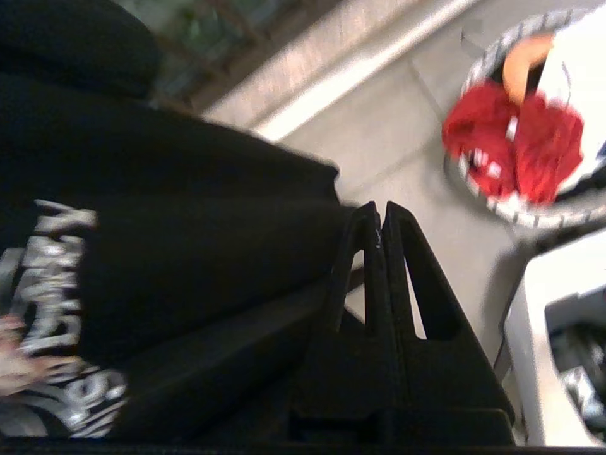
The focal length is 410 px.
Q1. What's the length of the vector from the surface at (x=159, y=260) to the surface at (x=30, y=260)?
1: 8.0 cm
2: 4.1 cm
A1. 1

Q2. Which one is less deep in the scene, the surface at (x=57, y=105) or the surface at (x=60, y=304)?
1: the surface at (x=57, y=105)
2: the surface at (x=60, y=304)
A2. 2

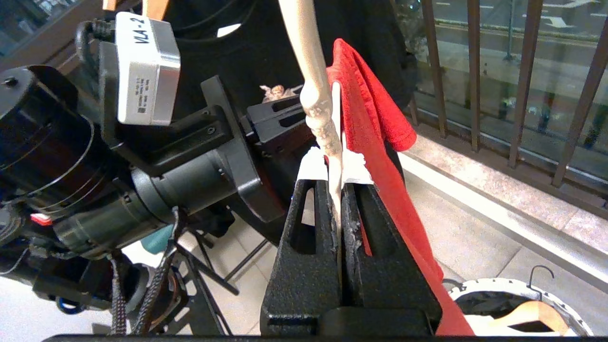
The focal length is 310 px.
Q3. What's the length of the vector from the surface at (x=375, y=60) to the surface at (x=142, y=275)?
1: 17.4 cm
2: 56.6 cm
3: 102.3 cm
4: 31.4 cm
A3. 2

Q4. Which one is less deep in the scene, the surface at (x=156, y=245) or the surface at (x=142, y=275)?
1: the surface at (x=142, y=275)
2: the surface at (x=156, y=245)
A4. 1

